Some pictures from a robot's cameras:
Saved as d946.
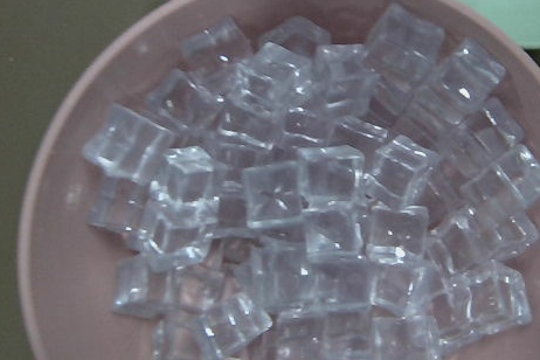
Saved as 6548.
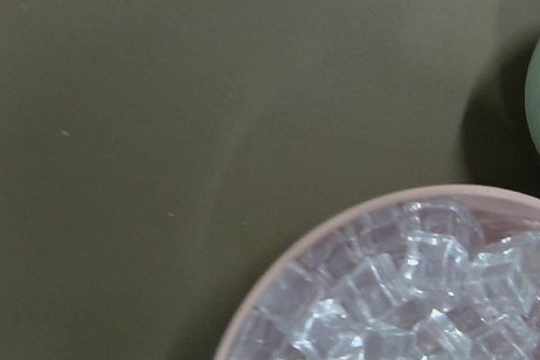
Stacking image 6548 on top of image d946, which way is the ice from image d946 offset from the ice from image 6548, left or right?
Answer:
left
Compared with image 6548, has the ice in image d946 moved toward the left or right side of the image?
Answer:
left
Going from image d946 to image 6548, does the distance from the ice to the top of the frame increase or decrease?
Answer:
increase
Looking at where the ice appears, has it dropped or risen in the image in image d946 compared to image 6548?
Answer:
risen
